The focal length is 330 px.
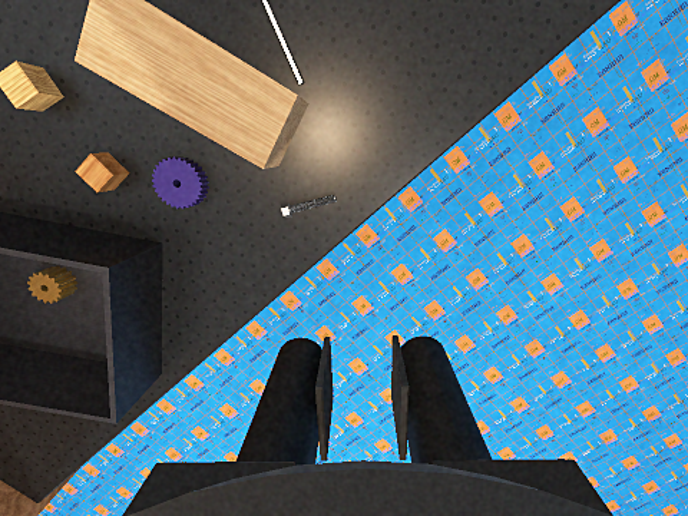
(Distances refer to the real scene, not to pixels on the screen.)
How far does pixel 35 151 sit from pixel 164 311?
0.19 metres

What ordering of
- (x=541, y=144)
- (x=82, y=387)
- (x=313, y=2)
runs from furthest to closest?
1. (x=541, y=144)
2. (x=82, y=387)
3. (x=313, y=2)

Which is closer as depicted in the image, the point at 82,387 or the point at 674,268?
the point at 82,387

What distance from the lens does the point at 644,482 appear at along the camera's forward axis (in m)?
1.19

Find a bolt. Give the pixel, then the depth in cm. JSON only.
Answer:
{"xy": [306, 205], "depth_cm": 31.4}

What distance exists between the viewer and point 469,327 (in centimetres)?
103.0

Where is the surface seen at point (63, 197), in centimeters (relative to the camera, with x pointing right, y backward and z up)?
(-27.7, -33.7, 6.1)

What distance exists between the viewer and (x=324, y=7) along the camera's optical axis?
270 mm

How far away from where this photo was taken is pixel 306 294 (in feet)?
3.38

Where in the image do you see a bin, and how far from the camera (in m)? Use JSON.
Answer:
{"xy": [19, 337], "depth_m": 0.391}

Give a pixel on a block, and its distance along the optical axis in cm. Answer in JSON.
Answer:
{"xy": [189, 79], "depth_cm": 24.7}

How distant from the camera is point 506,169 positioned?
87.3 centimetres

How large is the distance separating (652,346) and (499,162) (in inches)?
31.29

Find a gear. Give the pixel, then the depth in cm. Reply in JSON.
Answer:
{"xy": [179, 182], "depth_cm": 32.2}

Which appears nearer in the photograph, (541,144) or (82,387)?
(82,387)

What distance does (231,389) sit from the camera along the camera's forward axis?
3.821 feet

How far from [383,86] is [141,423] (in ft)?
4.75

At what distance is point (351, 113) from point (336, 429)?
1.17m

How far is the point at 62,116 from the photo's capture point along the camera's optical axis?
312mm

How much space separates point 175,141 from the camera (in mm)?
312

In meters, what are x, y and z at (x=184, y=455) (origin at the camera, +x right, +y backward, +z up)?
(-0.605, -1.278, -0.752)
